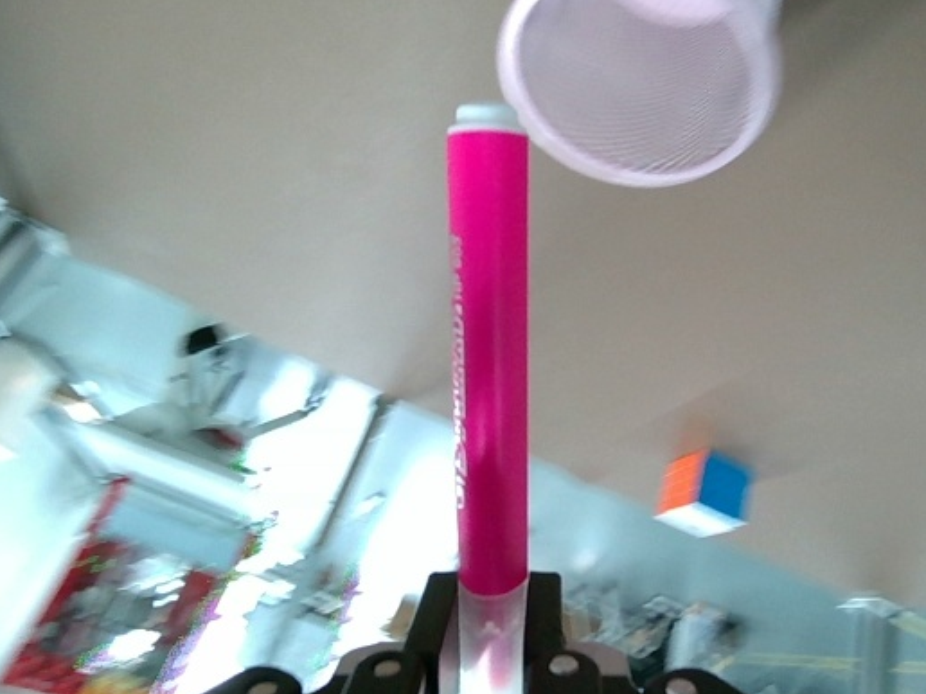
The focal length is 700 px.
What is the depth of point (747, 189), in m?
0.378
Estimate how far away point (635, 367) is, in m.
0.578
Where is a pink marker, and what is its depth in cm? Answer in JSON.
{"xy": [489, 378], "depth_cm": 12.3}
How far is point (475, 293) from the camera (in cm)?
11.8
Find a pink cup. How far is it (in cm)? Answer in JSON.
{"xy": [648, 62], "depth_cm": 28.2}
